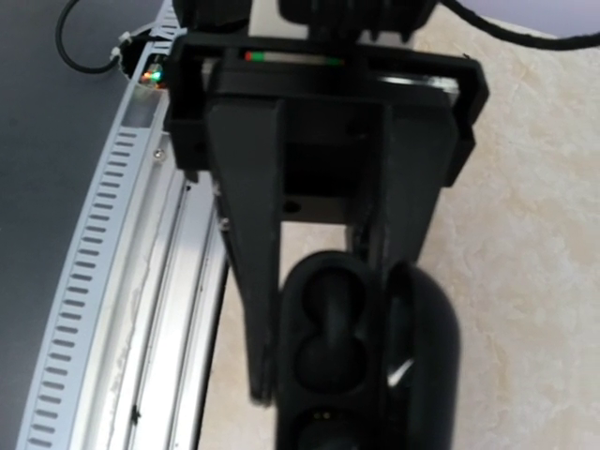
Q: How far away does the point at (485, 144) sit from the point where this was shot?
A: About 471mm
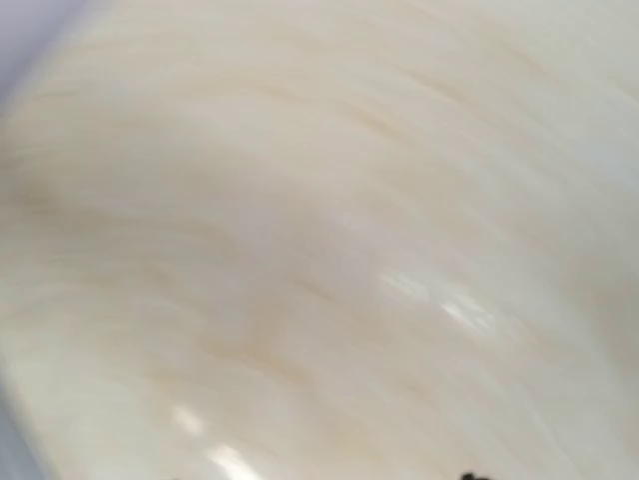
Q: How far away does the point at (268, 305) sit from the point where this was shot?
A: About 340mm
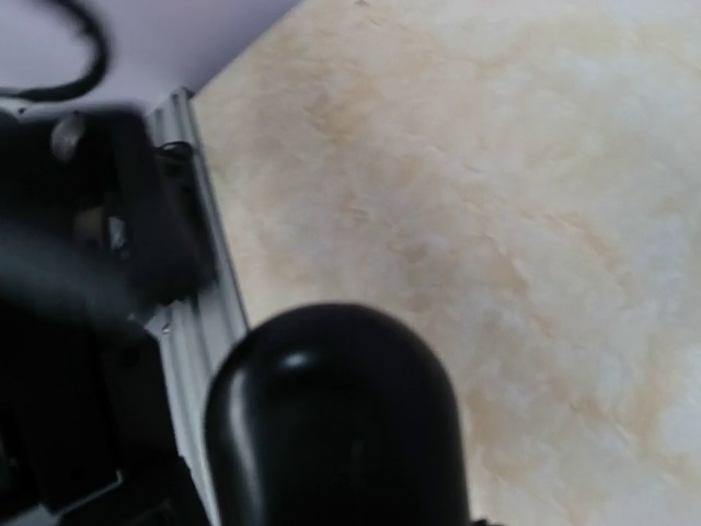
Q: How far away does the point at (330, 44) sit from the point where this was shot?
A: About 534mm
